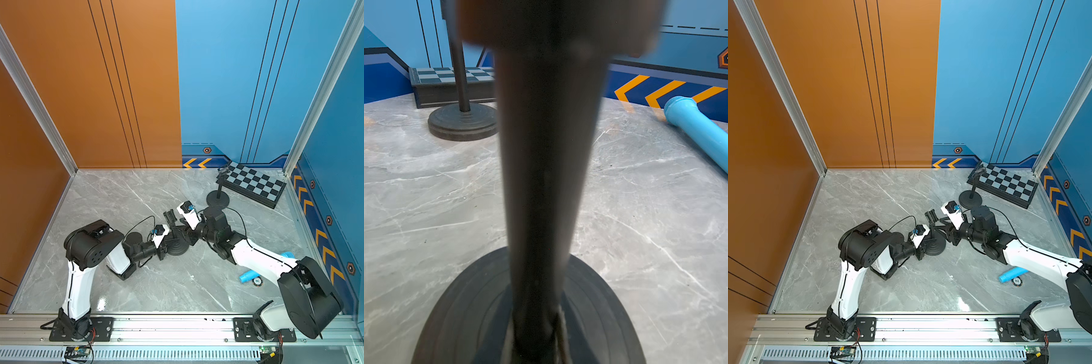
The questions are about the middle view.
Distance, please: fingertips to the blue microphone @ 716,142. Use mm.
Approx. 331 mm.
